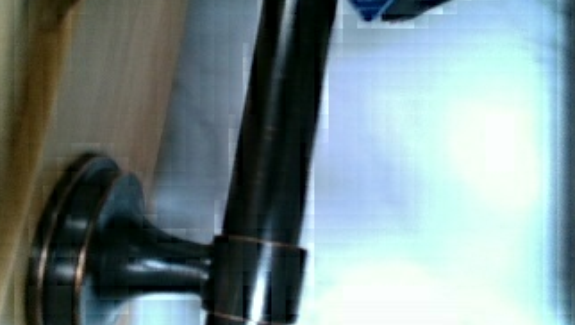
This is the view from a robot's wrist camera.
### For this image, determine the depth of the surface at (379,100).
It's about 24 cm away.

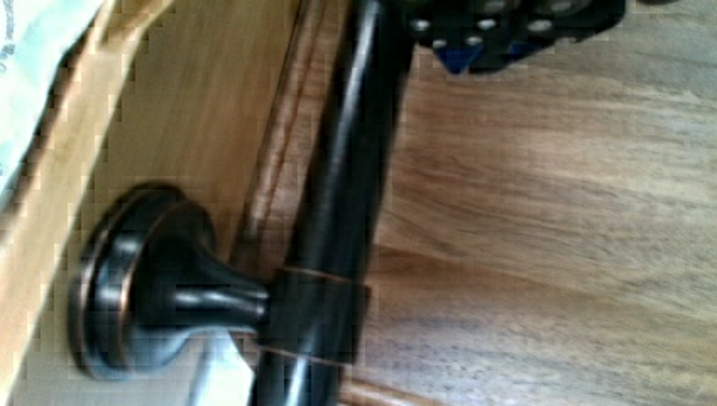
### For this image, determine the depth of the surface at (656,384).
It's about 18 cm away.

